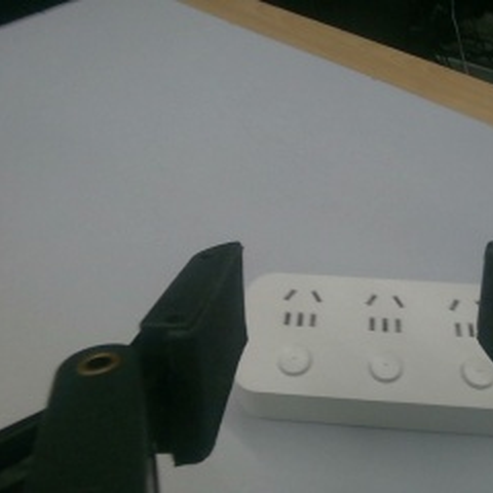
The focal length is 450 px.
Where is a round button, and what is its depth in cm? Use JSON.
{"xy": [292, 362], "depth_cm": 20.6}
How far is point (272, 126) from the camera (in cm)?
38.5
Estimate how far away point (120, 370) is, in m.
0.065
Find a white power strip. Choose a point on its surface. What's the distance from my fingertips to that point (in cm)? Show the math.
Where the fingertips would meet: pixel (351, 272), depth ≈ 11.2 cm
White power strip: pixel (366, 356), depth ≈ 20.9 cm
Forward = object depth − fingertip depth = 20.9 − 11.2 = 9.7 cm
Right of the fingertips ≈ 1.5 cm
Down from the fingertips ≈ 4.5 cm
Total distance = √(forward² + right² + down²) = √(9.7² + 1.5² + 4.5²) = 10.8 cm
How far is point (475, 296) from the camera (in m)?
0.230
